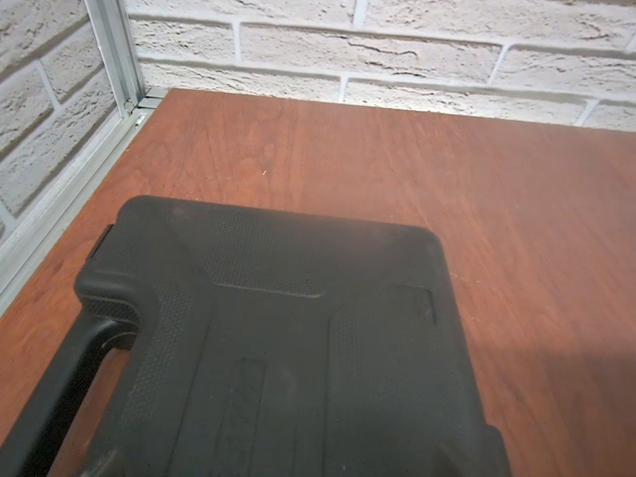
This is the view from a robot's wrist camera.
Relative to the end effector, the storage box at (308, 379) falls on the right.
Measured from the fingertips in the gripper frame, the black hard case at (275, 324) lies 0.2 centimeters left, 0.4 centimeters up and 5.6 centimeters forward.
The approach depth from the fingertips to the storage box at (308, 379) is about 3.4 centimeters.
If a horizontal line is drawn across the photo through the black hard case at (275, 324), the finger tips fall below it.
